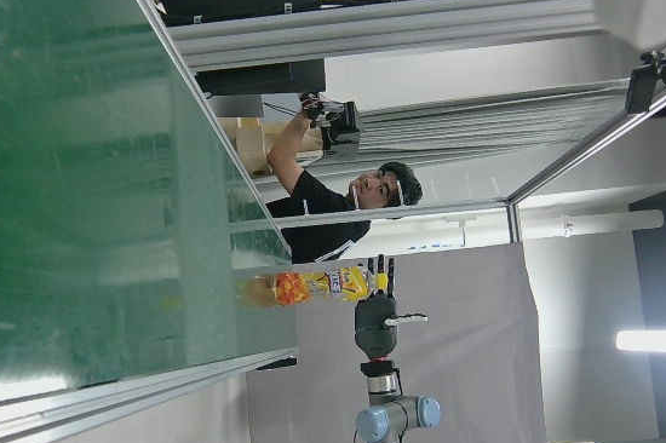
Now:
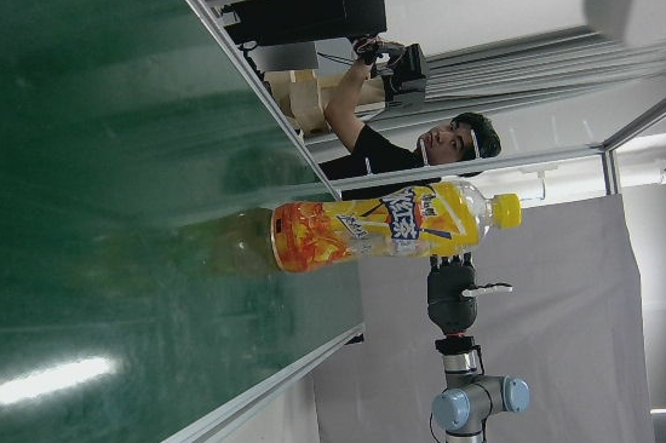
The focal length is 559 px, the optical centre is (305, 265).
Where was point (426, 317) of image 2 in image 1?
[353, 345]
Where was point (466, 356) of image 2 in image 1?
[387, 378]
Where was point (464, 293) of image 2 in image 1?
[386, 322]
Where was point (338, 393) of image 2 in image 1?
[271, 417]
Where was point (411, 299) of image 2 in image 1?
[340, 329]
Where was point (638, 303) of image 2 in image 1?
[536, 337]
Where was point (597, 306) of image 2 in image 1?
[501, 339]
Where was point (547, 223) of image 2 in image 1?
[460, 265]
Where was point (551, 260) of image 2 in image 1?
[463, 298]
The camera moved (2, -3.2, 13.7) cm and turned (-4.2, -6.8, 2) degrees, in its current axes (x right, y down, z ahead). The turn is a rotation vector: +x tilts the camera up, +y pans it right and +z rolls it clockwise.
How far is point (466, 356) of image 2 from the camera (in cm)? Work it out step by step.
In image 1: (387, 378)
Lens distortion: small
Without the rotation = (387, 378) rotated by (4.2, 6.8, -2) degrees = (458, 334)
Parallax in y = 334 - 356 = -22 px
Pixels from centre = 334 - 265 = 69 px
Depth = (focal length · move down - pixels from centre · move ahead) / parallax = (559 · (-3.2) - 69 · 13.7) / (-22) = (-1788.8 - 945.3) / (-22) = -2734.1 / (-22) = 124.3 cm
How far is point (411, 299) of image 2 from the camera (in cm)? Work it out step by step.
In image 1: (340, 329)
Lens distortion: small
Without the rotation = (340, 329) rotated by (4.2, 6.8, -2) degrees = (409, 286)
Parallax in y = 286 - 299 = -13 px
Pixels from centre = 286 - 265 = 21 px
Depth = (focal length · move down - pixels from centre · move ahead) / parallax = (559 · (-3.2) - 21 · 13.7) / (-13) = (-1788.8 - 287.7) / (-13) = -2076.5 / (-13) = 159.7 cm
